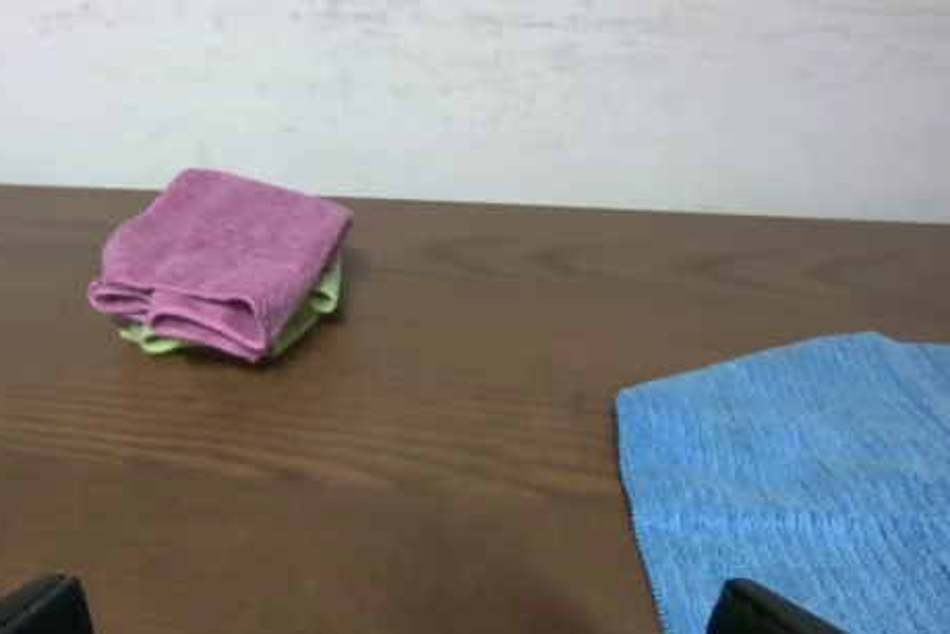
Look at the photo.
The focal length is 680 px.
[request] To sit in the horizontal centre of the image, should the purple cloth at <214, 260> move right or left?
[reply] right
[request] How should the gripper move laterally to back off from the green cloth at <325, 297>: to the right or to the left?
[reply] right
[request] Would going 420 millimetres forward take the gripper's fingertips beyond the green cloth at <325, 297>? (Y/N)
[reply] Y
